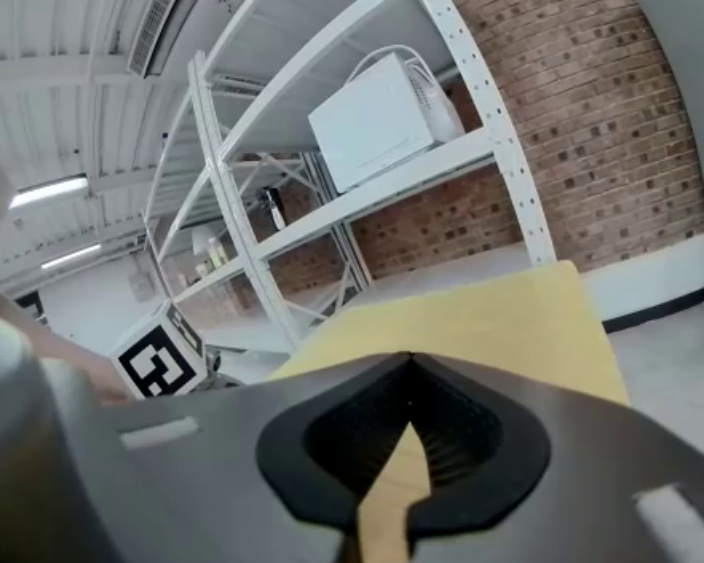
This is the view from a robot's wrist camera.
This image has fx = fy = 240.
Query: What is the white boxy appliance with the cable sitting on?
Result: A white shelf
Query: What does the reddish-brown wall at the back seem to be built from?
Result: It seems to be made of bricks.
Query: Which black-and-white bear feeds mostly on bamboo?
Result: The giant panda
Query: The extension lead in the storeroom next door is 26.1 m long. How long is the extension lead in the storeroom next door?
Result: 26.1 m
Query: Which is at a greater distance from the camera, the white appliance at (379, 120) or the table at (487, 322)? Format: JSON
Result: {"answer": "white appliance"}
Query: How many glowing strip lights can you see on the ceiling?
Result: Two
